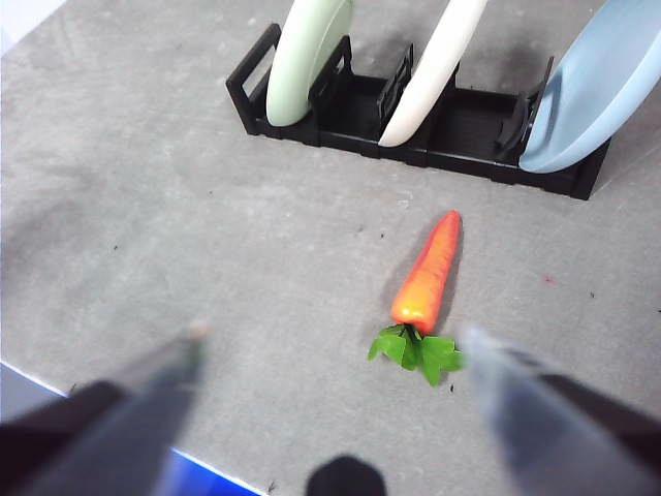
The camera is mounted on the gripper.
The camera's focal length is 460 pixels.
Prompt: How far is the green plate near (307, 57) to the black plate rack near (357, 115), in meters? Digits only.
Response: 0.137

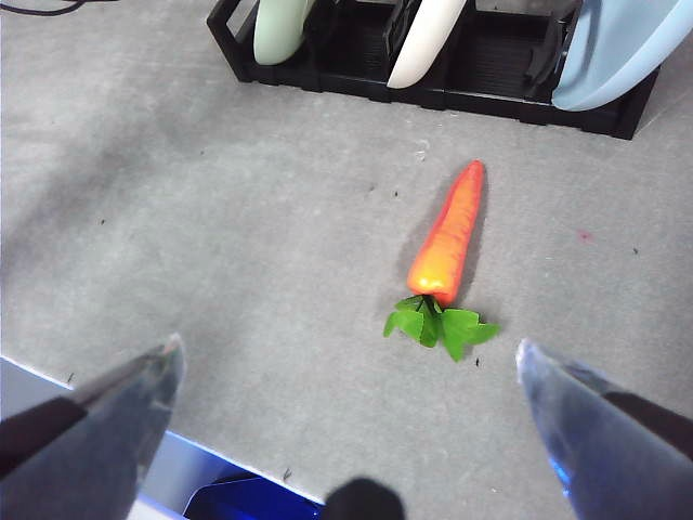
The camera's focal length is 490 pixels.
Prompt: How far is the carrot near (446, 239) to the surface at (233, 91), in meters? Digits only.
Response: 0.306

